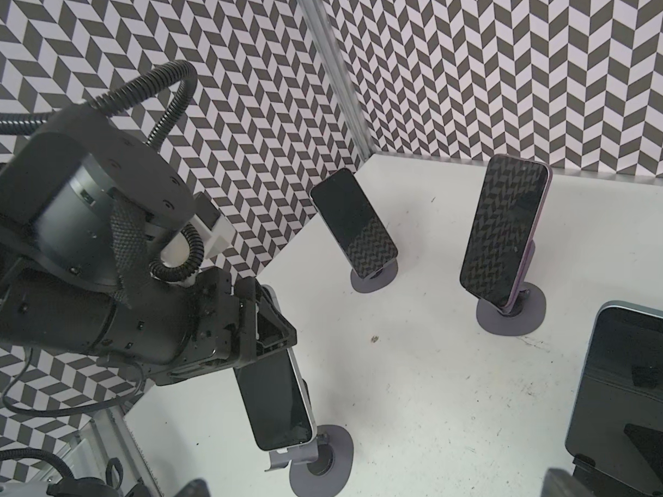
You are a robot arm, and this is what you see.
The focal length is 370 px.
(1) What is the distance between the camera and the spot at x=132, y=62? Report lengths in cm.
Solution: 60.3 centimetres
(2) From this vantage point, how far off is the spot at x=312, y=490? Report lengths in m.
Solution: 0.393 metres
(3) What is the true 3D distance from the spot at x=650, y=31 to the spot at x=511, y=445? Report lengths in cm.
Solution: 45.8 centimetres
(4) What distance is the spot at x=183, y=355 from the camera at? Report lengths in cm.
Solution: 25.7 centimetres
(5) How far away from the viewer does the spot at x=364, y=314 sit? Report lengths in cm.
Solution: 54.6 centimetres
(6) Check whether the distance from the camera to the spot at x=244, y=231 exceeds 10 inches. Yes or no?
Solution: yes
